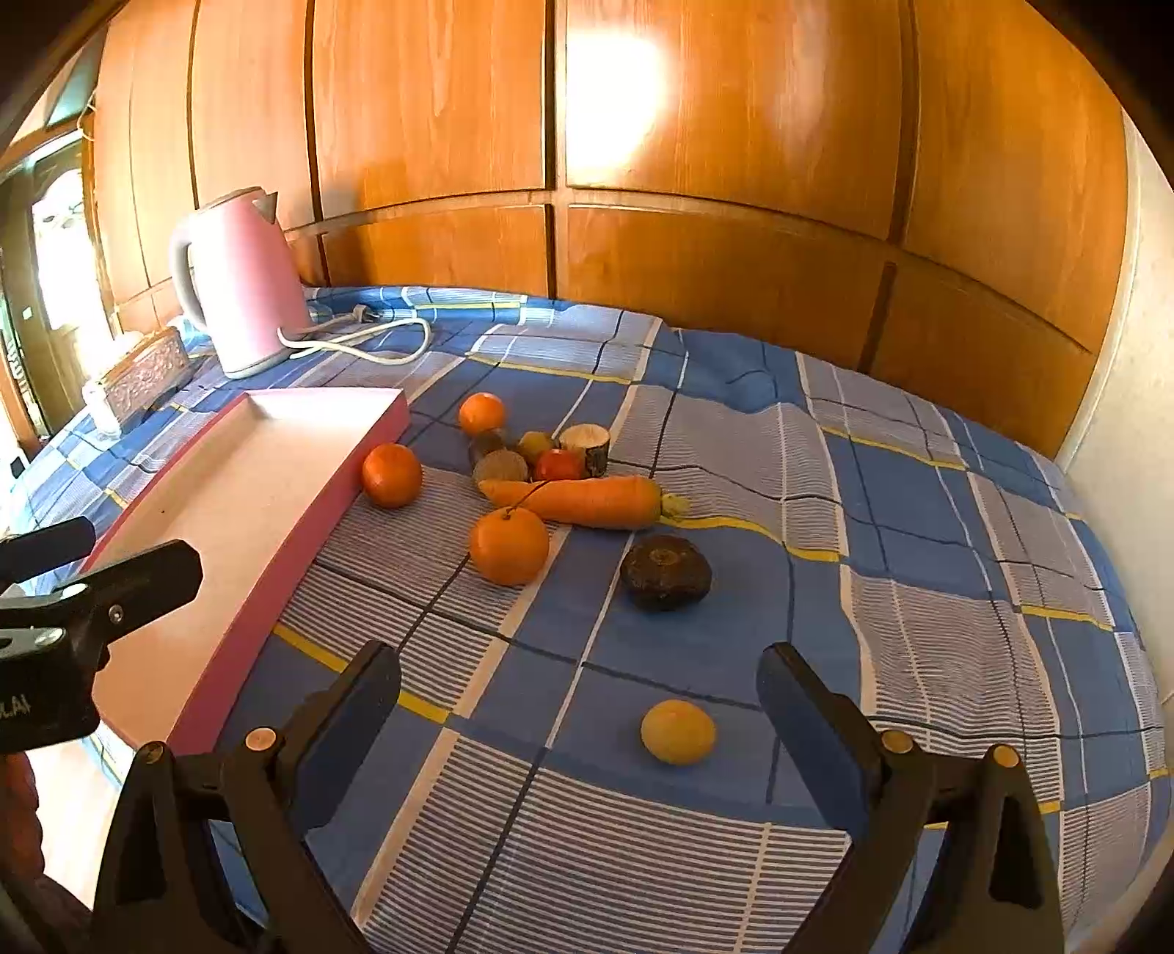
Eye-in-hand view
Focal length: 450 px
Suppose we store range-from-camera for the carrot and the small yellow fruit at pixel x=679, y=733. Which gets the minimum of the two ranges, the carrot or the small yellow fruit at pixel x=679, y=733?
the small yellow fruit
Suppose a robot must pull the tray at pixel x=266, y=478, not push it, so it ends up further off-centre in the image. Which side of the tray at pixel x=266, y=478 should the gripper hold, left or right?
left
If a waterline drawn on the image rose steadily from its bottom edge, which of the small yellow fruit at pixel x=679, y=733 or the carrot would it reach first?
the small yellow fruit
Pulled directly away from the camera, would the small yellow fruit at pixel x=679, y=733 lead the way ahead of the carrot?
no
